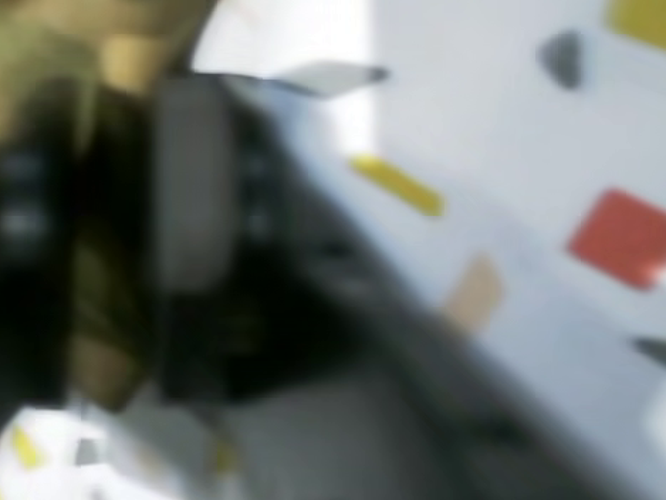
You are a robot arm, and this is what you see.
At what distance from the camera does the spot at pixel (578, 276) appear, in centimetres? About 10.8 cm.
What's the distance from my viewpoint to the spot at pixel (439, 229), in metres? About 0.113 m.
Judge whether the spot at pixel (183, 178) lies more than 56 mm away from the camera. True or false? True.
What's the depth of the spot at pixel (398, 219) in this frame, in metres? About 0.115 m.
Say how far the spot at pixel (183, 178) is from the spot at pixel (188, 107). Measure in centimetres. About 1.0 cm.
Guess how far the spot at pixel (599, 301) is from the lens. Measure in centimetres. About 10.8 cm.
